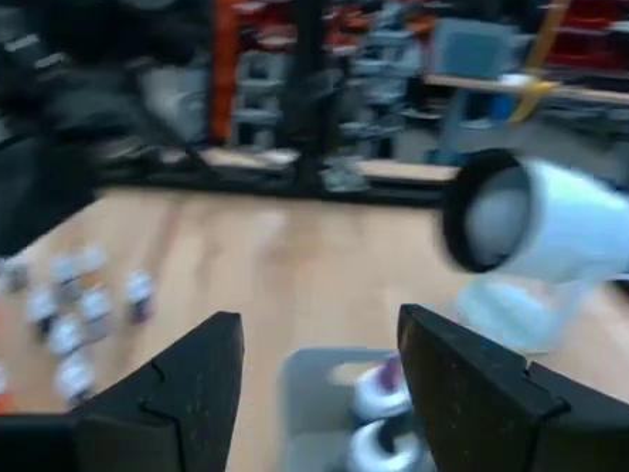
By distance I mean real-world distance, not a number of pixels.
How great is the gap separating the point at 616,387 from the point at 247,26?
2101mm

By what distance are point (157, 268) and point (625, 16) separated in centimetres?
442.3

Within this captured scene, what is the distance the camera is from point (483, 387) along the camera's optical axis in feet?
0.239

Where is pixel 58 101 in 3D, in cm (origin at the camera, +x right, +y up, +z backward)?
(-17.4, 9.2, -30.1)

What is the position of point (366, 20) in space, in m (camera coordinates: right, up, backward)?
(0.221, 0.937, -2.032)

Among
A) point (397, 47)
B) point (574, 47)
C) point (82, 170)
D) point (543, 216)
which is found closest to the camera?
point (82, 170)

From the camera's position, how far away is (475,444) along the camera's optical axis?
76mm

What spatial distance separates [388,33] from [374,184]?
159.3 cm

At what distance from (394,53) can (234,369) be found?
2.206m

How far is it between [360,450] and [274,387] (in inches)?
6.15

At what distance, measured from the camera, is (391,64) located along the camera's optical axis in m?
2.100

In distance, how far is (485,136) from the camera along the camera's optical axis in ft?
11.171

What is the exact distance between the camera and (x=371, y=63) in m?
2.099

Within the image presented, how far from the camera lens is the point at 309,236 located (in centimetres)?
59.1

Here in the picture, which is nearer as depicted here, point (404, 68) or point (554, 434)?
point (554, 434)

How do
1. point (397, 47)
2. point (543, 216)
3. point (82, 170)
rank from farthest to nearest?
point (397, 47) → point (543, 216) → point (82, 170)

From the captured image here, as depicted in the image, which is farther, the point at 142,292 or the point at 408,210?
the point at 408,210

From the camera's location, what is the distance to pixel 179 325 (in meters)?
0.416

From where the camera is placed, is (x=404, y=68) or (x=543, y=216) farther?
(x=404, y=68)

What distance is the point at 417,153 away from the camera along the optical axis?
2978mm

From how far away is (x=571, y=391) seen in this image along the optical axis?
6.8cm

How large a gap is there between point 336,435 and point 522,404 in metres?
0.294

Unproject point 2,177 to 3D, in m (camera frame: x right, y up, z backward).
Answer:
(-0.201, 0.037, -0.279)
